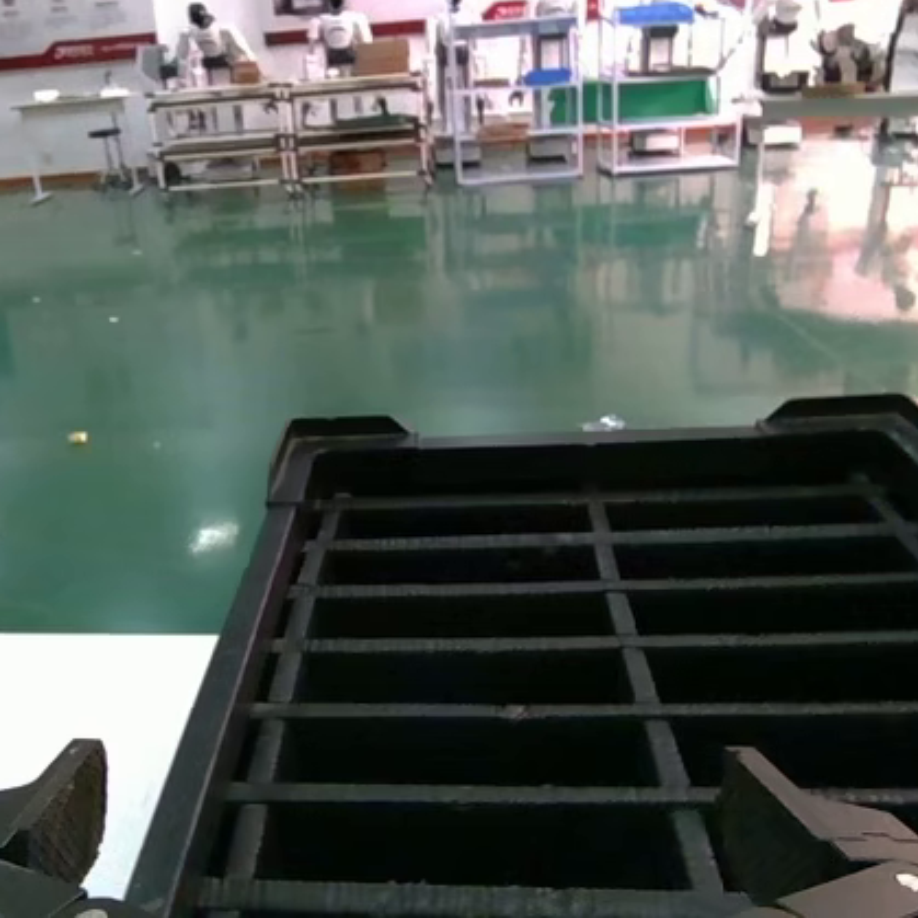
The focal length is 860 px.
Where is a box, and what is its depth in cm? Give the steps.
Position in the image: (386, 53)
Edges: (357, 59), (409, 55)
Size in the image = sqrt((409 - 357)^2 + (59 - 55)^2) = 52 px
Physical size ≈ 35.4 cm
Depth = focal length * physical size / size in the image = 860 * 35.4 / 52 = 585.5 cm
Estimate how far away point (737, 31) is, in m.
5.605
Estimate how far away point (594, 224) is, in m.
4.688
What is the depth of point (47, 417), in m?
2.846
